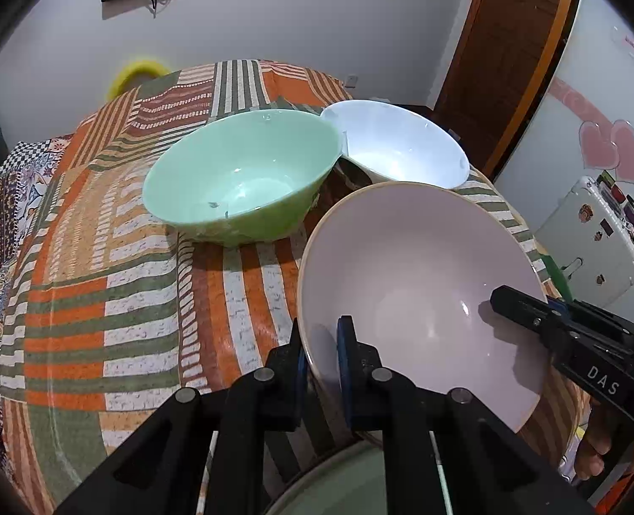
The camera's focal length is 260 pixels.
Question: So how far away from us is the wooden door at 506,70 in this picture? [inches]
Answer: 40.6 inches

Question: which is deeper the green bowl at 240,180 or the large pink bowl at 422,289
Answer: the green bowl

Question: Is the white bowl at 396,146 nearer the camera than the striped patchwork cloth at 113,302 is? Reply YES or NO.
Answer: NO

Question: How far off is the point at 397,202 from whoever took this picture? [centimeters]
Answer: 15.2 centimeters

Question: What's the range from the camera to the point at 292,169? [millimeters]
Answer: 199 millimeters

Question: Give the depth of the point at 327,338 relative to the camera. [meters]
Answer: 0.109 meters

